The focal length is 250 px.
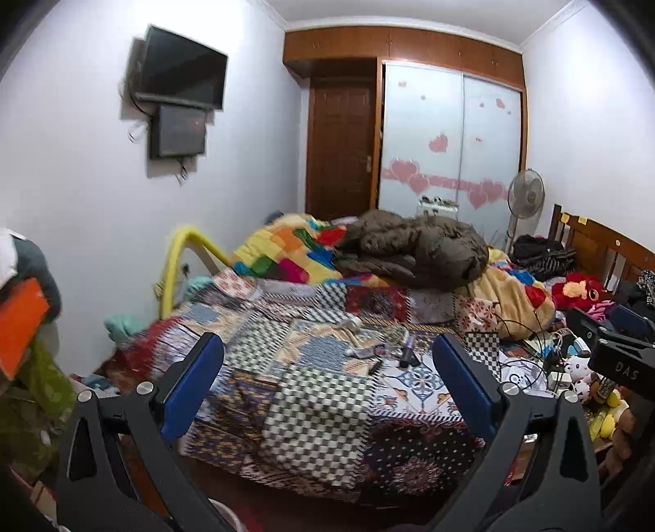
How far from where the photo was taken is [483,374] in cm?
8.3

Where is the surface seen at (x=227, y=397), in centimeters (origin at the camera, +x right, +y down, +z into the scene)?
(-20.5, 27.2, 43.0)

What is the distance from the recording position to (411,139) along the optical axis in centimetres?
204.8

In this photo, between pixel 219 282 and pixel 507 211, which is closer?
pixel 219 282

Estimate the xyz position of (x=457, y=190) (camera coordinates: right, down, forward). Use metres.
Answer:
(1.241, -0.699, 2.110)

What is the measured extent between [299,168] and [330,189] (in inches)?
18.86

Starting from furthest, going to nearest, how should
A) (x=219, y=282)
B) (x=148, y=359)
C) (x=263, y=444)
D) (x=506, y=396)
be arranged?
(x=219, y=282) > (x=148, y=359) > (x=263, y=444) > (x=506, y=396)

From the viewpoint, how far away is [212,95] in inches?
46.18

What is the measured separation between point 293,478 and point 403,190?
2320 mm

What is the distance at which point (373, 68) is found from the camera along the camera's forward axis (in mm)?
2063

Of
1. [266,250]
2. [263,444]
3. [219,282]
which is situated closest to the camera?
[263,444]

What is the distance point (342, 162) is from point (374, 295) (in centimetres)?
246.9

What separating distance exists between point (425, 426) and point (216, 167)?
1.803 m

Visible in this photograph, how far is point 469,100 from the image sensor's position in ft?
5.733

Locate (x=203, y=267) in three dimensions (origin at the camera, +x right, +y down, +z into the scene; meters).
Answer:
(-0.861, 0.021, 1.591)

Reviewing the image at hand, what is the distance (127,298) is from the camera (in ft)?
3.207

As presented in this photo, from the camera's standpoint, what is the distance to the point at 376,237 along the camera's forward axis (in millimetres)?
877

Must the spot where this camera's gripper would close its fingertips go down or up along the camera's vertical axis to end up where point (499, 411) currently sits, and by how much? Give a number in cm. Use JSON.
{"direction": "down", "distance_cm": 1.9}

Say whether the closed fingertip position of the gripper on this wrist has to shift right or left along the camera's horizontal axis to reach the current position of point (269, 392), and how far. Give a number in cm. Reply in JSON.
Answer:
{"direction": "left", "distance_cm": 12.0}

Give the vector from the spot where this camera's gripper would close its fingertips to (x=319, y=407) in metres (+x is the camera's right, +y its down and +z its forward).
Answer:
(-0.017, 0.243, 0.301)

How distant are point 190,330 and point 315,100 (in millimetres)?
3054

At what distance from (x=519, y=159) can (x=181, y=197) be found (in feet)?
9.558

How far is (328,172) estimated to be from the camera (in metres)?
2.976

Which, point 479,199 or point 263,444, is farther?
point 479,199

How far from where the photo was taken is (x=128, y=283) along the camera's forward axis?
0.976 metres

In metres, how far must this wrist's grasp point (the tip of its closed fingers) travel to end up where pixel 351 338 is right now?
0.514
